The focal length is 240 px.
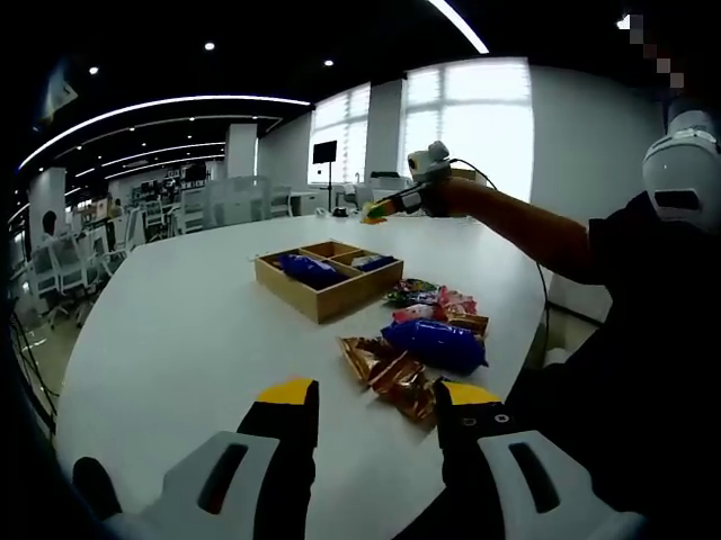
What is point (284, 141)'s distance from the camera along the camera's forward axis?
472.6 cm

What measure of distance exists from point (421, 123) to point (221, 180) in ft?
8.077

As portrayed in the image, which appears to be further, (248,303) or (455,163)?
(455,163)

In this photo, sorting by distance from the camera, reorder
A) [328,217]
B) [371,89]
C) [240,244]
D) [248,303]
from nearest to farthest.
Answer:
1. [248,303]
2. [240,244]
3. [328,217]
4. [371,89]

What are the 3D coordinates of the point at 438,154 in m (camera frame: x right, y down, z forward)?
(0.120, -0.220, 0.389)

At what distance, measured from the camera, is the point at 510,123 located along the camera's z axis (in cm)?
176.8

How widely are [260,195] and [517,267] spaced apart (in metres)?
1.357

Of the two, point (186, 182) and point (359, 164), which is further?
point (186, 182)

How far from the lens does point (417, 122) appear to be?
100.43 inches

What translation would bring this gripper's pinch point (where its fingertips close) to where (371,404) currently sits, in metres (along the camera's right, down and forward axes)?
(0.000, 0.069, 0.068)

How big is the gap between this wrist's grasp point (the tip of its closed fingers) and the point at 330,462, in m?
0.096

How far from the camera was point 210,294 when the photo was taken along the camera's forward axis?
35.2 centimetres

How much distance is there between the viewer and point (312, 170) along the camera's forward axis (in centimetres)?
416.2

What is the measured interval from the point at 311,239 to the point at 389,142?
8.930 feet

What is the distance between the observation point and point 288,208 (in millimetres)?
3174

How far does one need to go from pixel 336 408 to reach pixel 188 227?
301.2 centimetres

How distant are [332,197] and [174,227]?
102.49 inches

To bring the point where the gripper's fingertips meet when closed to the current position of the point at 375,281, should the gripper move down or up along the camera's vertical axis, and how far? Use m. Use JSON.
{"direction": "up", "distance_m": 0.036}

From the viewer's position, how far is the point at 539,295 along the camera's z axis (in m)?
0.427

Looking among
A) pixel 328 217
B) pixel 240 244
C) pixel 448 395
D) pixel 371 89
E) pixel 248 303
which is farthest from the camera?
pixel 371 89

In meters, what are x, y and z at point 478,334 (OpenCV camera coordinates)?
(0.136, 0.080, 0.281)

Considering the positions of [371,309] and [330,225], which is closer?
[371,309]

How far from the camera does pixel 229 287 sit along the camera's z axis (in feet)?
1.261

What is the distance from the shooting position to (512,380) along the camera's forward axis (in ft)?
0.699

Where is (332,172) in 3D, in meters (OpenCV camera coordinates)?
(-0.726, -1.781, 3.881)

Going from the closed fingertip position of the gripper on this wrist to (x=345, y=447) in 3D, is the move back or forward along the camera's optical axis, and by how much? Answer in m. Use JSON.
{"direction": "forward", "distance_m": 0.023}

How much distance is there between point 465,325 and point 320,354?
18.9 cm
